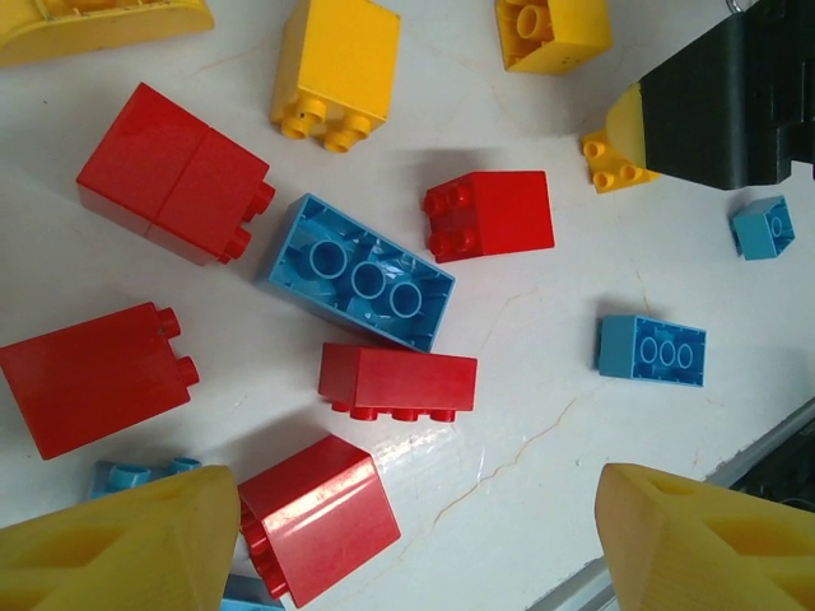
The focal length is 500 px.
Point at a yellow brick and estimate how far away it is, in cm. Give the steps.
Pixel: (550, 37)
Edges: (501, 36), (611, 36)
Span in the image = 611 - 501 = 110 px
Actual span ≈ 5.0 cm
Depth = focal length × actual span / span in the image = 500 × 5.0 / 110 = 22.7 cm
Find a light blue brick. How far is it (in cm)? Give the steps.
Pixel: (762, 225)
Edges: (755, 201), (769, 257)
Span in the image = √((769 - 755)² + (257 - 201)²) = 58 px
Actual span ≈ 3.9 cm
Depth = focal length × actual span / span in the image = 500 × 3.9 / 58 = 33.6 cm
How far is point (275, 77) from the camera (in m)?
0.18
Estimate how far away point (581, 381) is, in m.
0.26
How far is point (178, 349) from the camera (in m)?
0.16
